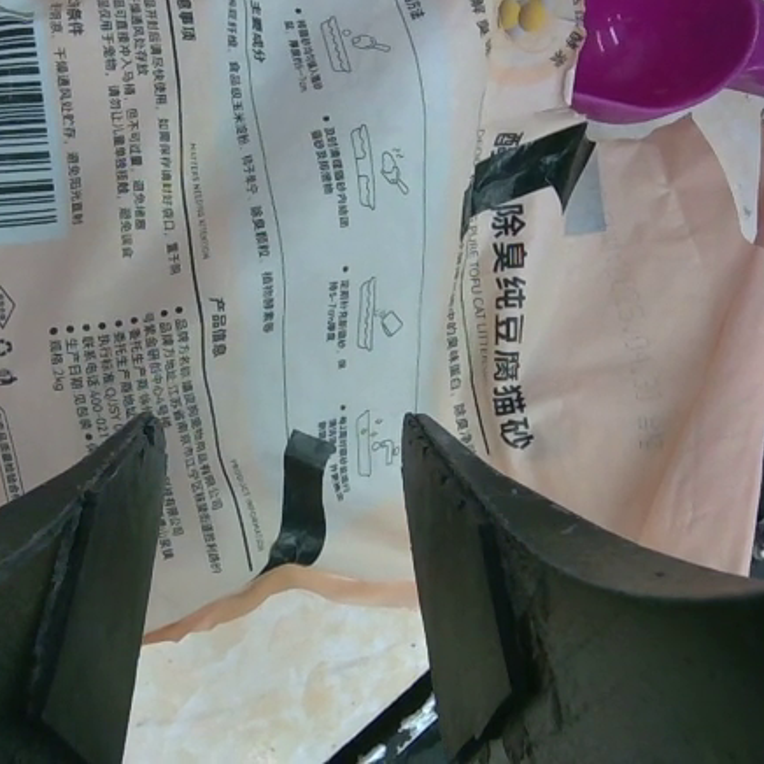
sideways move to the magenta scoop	right: 13.9 cm
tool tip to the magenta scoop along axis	16.0 cm
